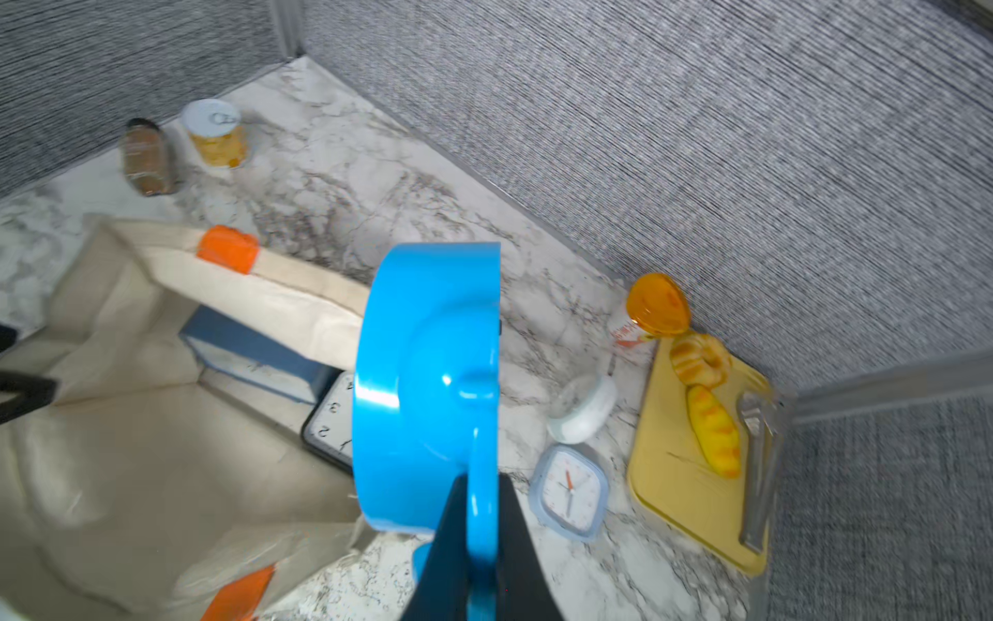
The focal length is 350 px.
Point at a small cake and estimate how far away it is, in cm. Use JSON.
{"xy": [698, 354], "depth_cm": 58.3}
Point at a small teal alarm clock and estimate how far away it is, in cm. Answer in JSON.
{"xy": [567, 497], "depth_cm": 45.2}
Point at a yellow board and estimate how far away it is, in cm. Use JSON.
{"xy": [680, 490], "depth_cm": 52.2}
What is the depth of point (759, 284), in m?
0.513
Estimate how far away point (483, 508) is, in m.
0.068
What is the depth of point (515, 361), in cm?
55.1
